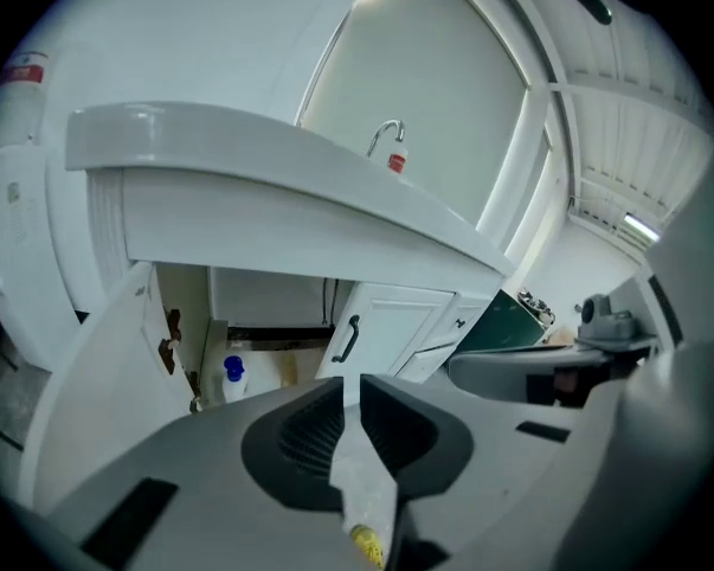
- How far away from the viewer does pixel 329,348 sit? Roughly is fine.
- about 33 centimetres
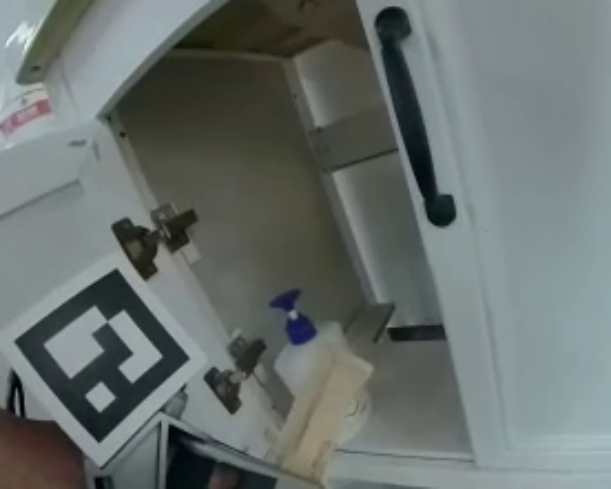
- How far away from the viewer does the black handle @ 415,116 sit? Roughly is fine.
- about 17 centimetres
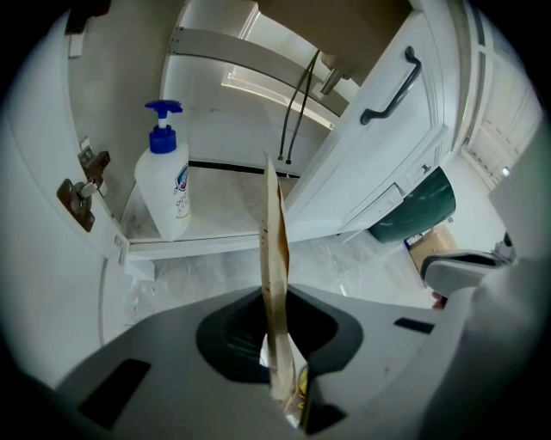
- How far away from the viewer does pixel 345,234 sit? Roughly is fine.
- about 73 centimetres
